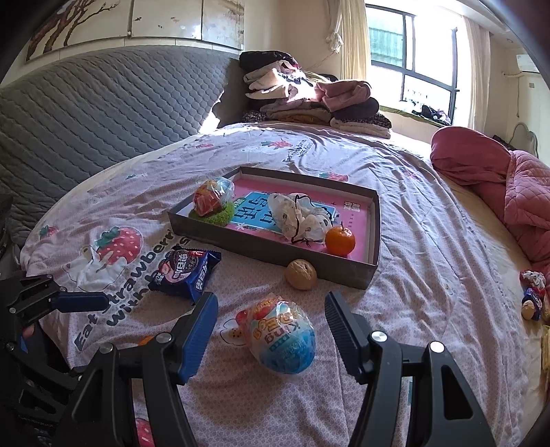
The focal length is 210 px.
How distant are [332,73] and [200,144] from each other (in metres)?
2.368

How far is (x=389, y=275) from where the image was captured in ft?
0.768

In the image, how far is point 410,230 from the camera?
0.315 metres

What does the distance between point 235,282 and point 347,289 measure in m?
0.125

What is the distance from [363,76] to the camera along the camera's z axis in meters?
1.754

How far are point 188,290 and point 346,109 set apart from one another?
1.273 metres

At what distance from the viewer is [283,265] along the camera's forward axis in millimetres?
251

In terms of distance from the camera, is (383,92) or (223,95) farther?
(383,92)

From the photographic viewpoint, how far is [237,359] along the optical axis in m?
0.163

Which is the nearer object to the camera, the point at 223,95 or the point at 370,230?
the point at 370,230

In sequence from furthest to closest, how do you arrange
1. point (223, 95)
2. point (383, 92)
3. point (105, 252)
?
point (383, 92), point (223, 95), point (105, 252)

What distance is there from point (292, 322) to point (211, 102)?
1293 mm

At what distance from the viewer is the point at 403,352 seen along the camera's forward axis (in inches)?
2.49

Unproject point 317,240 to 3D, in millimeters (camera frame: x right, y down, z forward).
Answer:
(61, -1, 286)

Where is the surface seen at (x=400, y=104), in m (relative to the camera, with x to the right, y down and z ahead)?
(1.792, -1.910, 2.089)

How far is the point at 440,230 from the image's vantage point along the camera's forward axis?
1.031 feet

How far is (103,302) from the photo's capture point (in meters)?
0.142

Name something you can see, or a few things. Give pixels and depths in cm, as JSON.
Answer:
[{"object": "wrapped toy egg", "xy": [282, 338], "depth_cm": 13.4}]
